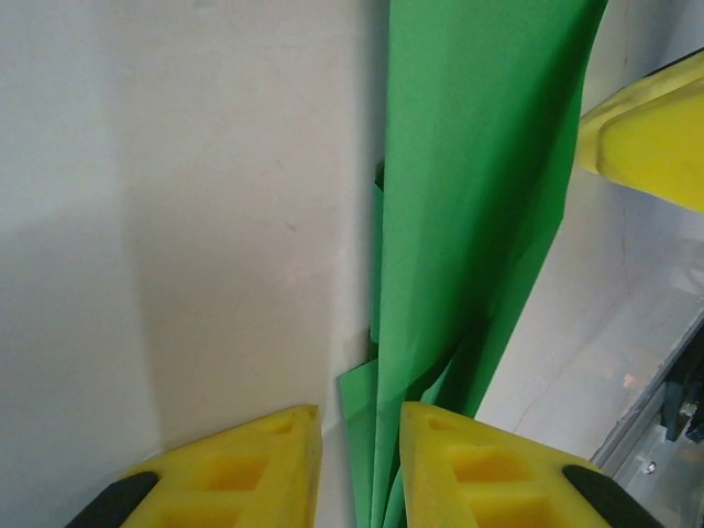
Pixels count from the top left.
### left/right distance from the fingertips to the green paper @ (485, 74)
(a) right by 28 mm
(b) left by 28 mm
a

### Along the approach direction, how far is the green paper @ (485, 74) past the fingertips?
(a) 35 mm
(b) 65 mm
a

### Does the robot need to move its hand up or down, as its camera sees things, to point at the green paper @ (485, 74)?
(a) up
(b) down
a

